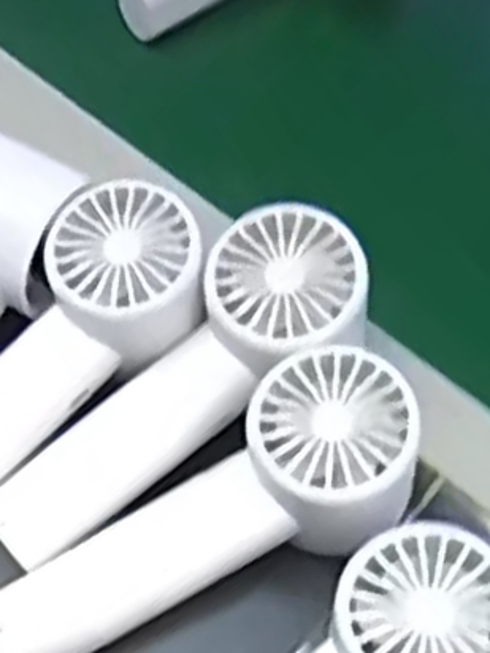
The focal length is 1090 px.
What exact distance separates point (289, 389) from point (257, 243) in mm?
56

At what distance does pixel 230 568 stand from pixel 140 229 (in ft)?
0.394

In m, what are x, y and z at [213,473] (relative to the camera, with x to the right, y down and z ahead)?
(-0.011, 0.050, 0.369)

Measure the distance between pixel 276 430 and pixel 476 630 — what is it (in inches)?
3.41

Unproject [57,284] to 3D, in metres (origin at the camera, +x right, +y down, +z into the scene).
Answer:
(-0.065, -0.014, 0.379)

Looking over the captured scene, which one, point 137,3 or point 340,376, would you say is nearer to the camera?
point 340,376

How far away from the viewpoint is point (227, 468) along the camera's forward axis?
0.369 m

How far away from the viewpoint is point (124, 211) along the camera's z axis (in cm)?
38.4

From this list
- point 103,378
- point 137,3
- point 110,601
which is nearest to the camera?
point 110,601

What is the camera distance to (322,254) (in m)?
0.372

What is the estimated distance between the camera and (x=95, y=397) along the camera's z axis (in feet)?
1.267

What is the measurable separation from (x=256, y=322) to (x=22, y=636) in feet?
0.424

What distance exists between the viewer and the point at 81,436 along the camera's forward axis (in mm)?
380

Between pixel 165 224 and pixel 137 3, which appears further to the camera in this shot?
pixel 137 3

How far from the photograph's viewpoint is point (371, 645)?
12.28 inches

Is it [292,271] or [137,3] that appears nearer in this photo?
[292,271]

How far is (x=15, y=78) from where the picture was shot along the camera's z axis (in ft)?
1.543

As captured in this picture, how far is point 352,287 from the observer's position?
1.204 feet

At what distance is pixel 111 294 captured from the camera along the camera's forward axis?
37.2 cm

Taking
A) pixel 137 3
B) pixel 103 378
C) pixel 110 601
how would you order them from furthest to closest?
pixel 137 3 > pixel 103 378 > pixel 110 601

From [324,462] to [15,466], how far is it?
4.36 inches

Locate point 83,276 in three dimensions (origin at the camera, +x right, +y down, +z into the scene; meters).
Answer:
(-0.056, -0.017, 0.377)
